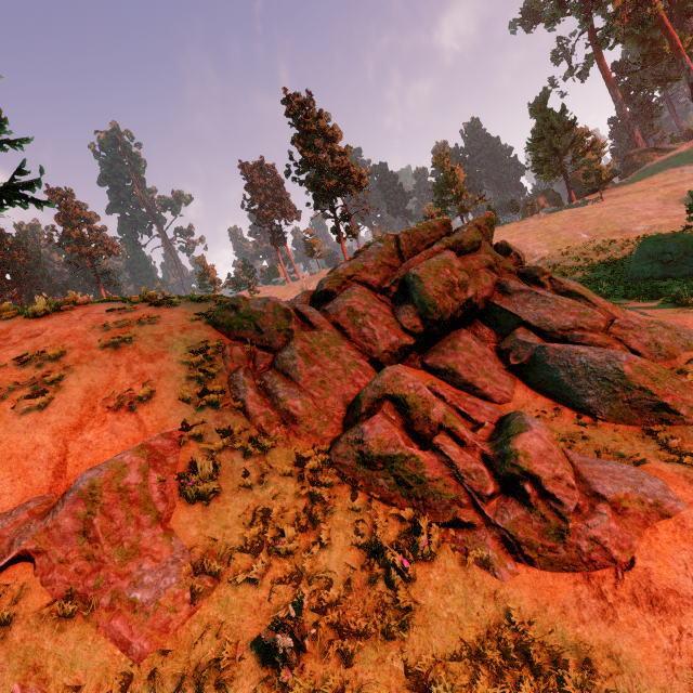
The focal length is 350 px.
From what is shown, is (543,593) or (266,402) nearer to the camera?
(543,593)

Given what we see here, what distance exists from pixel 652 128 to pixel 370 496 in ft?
321

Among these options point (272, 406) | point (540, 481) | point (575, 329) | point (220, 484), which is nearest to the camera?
point (540, 481)

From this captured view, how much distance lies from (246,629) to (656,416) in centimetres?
812

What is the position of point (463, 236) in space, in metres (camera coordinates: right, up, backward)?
(3.48, 3.26, -10.27)

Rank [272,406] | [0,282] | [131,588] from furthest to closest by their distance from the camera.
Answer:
[0,282], [272,406], [131,588]

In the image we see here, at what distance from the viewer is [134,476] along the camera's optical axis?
16.9 feet

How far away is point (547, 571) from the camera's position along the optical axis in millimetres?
4840

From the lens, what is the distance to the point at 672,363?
7770 mm

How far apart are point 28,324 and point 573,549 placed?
11171mm

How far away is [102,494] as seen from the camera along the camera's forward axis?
189 inches

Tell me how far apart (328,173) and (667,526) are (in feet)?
131

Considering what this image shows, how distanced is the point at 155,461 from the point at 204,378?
1.99 metres

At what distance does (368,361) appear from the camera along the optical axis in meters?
8.23

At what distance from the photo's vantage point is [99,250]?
65.8 m

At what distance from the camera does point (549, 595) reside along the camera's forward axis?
4.62 metres

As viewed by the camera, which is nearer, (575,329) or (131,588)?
(131,588)

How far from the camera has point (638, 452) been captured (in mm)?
6258

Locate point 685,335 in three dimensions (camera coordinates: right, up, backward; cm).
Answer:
(791, 26, -807)

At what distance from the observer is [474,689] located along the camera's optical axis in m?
3.91

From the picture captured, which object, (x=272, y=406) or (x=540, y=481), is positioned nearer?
(x=540, y=481)

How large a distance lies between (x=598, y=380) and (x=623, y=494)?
10.00 feet

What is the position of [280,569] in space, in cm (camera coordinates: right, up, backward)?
(-92, -312, -486)
